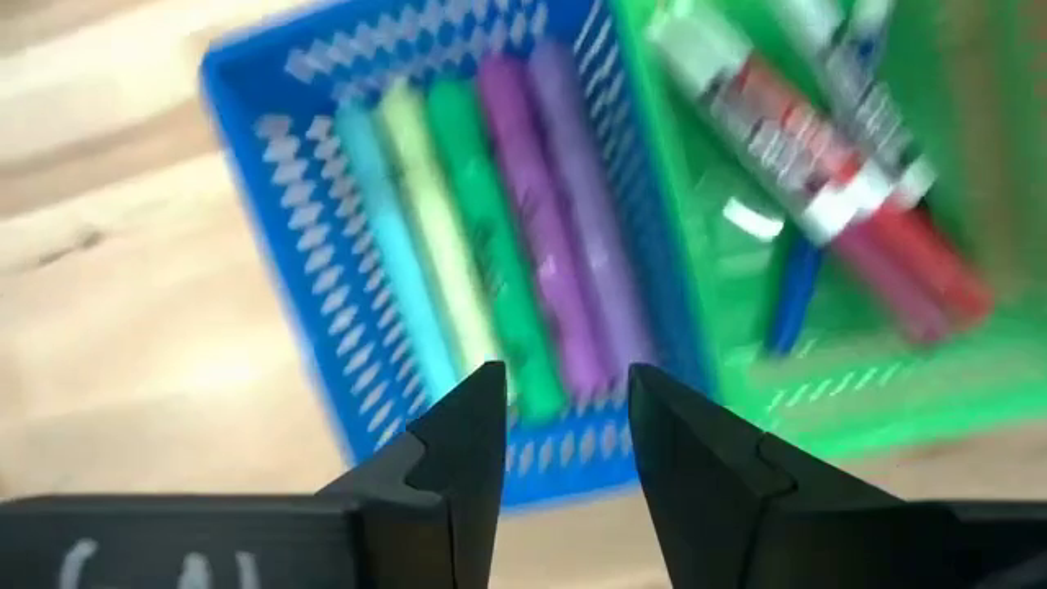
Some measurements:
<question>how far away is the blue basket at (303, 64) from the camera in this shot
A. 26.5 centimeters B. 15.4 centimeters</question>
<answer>B. 15.4 centimeters</answer>
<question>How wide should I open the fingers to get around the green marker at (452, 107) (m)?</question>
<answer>0.016 meters.</answer>
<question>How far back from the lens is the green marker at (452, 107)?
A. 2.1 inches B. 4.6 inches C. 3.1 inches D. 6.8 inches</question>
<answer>D. 6.8 inches</answer>
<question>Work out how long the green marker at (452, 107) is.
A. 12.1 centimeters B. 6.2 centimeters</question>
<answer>A. 12.1 centimeters</answer>
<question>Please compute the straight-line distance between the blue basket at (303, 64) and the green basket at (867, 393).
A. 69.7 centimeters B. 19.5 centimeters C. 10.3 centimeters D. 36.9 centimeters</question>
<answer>B. 19.5 centimeters</answer>
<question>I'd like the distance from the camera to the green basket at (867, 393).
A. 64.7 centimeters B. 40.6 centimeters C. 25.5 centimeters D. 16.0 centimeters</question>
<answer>D. 16.0 centimeters</answer>
